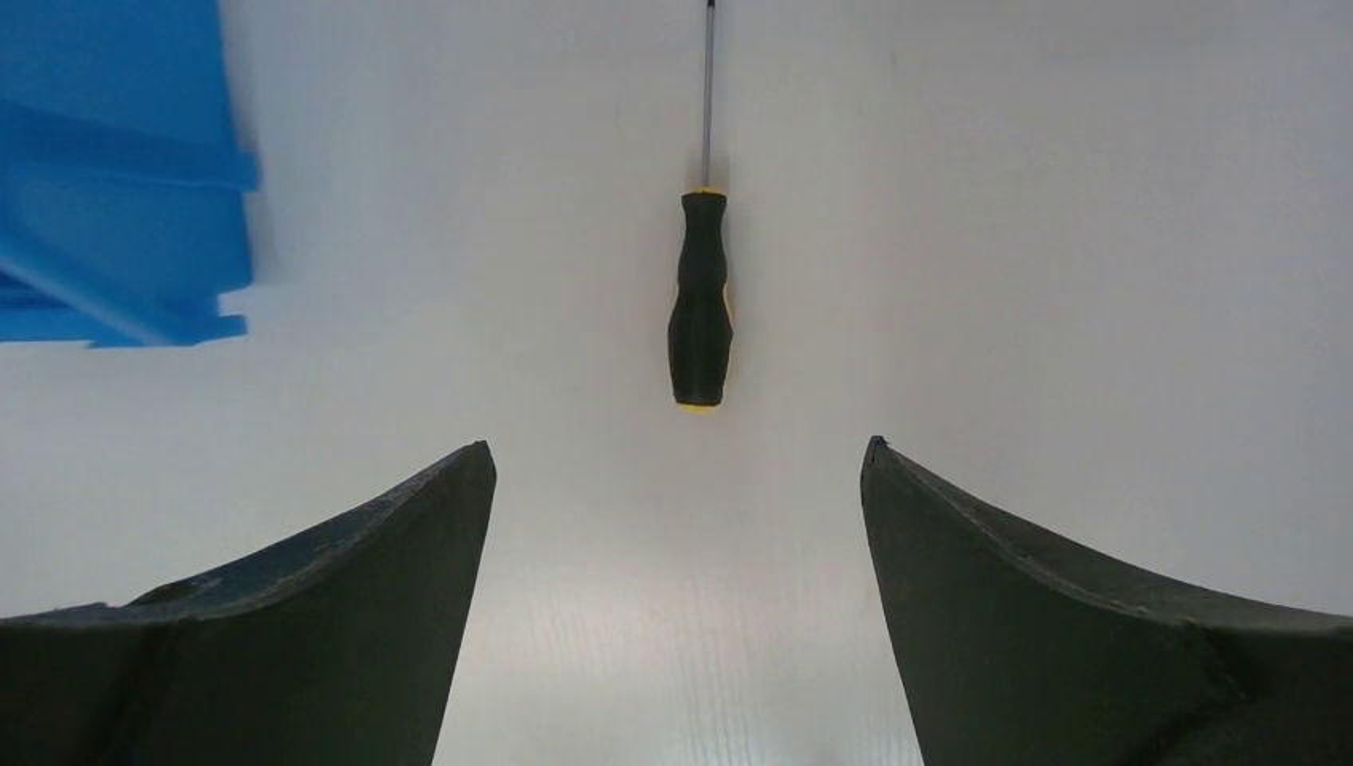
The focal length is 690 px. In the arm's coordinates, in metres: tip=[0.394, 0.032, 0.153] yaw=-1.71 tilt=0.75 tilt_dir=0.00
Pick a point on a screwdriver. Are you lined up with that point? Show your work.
Screwdriver: pixel (702, 323)
Going straight down, the gripper lands at: (716, 382)
Gap right in the image ≈ -0.006 m
Gap up in the image ≈ 0.023 m
Image right, in the arm's axes = (cos(yaw), sin(yaw)) = (cos(-1.71), sin(-1.71)) = (-0.139, -0.990)
Image up, in the arm's axes = (-sin(yaw), cos(yaw)) = (0.990, -0.139)
Move = gap right * image right + gap up * image up = -0.006 * (-0.139, -0.990) + 0.023 * (0.990, -0.139) = (0.024, 0.003) m
Target = tip + move = (0.394, 0.032) + (0.024, 0.003) = (0.418, 0.035) m
Distance to move = sqrt(0.024^2 + 0.003^2) = 0.024 m
Lined up (within 0.02 m)? 0.024 >= 0.02, so no
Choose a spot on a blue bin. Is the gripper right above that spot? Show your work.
Blue bin: pixel (128, 174)
Going straight down, the gripper lands at: (716, 382)
Gap right in the image ≈ -0.193 m
Gap up in the image ≈ 0.074 m
Image right, in the arm's axes = (cos(yaw), sin(yaw)) = (cos(-1.71), sin(-1.71)) = (-0.139, -0.990)
Image up, in the arm's axes = (-sin(yaw), cos(yaw)) = (0.990, -0.139)
Move = gap right * image right + gap up * image up = -0.193 * (-0.139, -0.990) + 0.074 * (0.990, -0.139) = (0.100, 0.181) m
Target = tip + move = (0.394, 0.032) + (0.100, 0.181) = (0.494, 0.213) m
Distance to move = sqrt(0.100^2 + 0.181^2) = 0.207 m
Lined up (within 0.02 m)? 0.207 >= 0.02, so no
